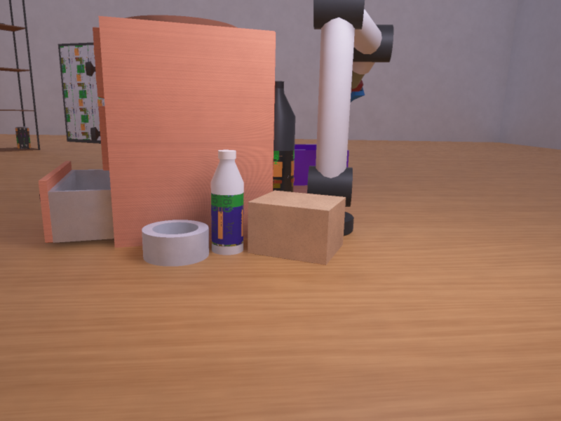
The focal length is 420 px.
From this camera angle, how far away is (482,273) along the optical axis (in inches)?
26.26

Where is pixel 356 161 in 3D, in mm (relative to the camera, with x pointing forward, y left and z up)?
(2216, -402, 261)

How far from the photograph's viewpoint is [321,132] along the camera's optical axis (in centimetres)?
81.6

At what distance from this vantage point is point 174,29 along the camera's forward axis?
698mm

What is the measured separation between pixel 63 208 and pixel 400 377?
609 mm

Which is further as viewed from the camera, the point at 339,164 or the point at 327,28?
the point at 339,164

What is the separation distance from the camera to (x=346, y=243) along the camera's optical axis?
0.802 m

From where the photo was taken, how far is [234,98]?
0.754 metres

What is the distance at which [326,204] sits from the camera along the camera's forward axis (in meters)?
0.706

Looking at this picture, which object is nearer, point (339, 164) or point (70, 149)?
point (339, 164)

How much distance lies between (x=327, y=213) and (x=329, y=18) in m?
0.355

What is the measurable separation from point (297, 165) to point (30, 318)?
1.026m

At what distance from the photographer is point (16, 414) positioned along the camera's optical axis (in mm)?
338

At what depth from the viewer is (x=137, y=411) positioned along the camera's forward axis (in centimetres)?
34.4

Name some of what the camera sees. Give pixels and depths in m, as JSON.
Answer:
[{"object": "box", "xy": [296, 226], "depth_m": 0.690}, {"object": "bottle", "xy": [227, 206], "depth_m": 0.704}]

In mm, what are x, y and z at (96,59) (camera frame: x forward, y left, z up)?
(687, 302, 247)

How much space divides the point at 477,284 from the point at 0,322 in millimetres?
631

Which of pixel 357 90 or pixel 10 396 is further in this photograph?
pixel 357 90
